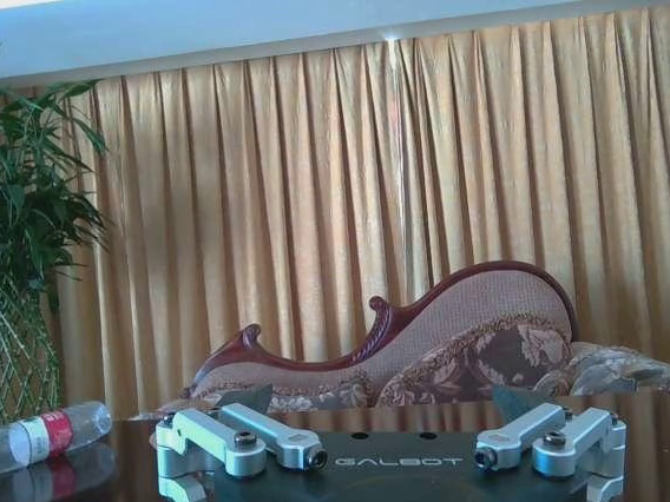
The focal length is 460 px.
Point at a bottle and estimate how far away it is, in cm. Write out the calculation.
Position in the image: (47, 435)
Edge pixels: (40, 415), (52, 455)
Size in the image = √((52 - 40)² + (455 - 415)²) = 42 px
Actual size ≈ 6.1 cm
Depth = focal length × actual size / size in the image = 460 × 6.1 / 42 = 66.8 cm
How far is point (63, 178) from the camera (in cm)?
224.1
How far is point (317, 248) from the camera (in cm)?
255.1
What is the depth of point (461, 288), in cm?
194.8
